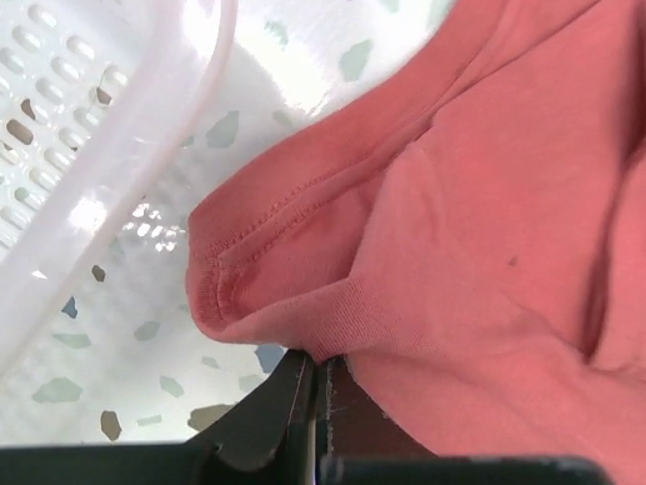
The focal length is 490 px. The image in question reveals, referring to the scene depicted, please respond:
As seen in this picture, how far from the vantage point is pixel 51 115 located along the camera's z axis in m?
0.187

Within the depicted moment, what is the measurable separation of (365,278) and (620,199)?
0.384ft

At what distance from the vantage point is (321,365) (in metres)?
0.118

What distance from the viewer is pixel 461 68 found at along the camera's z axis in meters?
0.187

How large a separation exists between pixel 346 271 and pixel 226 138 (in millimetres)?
70

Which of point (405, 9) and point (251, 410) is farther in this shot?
point (405, 9)

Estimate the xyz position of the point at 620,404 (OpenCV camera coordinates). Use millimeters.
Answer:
(129, 70, 199)

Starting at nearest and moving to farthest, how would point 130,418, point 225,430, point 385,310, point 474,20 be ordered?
point 225,430, point 385,310, point 474,20, point 130,418

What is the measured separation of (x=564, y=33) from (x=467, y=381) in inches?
5.56

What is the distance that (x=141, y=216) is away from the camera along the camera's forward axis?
19.7cm

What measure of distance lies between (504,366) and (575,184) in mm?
79

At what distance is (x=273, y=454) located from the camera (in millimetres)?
66

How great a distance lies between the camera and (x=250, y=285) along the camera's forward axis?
183mm

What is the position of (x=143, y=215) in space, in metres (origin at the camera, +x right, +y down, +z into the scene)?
(-0.071, -0.010, 0.196)

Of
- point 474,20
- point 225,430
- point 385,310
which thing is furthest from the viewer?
point 474,20

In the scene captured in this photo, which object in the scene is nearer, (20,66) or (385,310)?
(385,310)

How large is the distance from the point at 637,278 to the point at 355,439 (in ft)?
0.563

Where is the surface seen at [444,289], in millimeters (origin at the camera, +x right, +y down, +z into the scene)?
(46, 18, 181)

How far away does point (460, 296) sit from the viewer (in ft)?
0.603

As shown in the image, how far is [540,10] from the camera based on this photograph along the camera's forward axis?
18.8 centimetres

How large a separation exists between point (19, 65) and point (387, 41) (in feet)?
0.446

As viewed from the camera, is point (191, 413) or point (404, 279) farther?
point (191, 413)

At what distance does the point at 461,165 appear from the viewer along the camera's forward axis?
18.9 cm
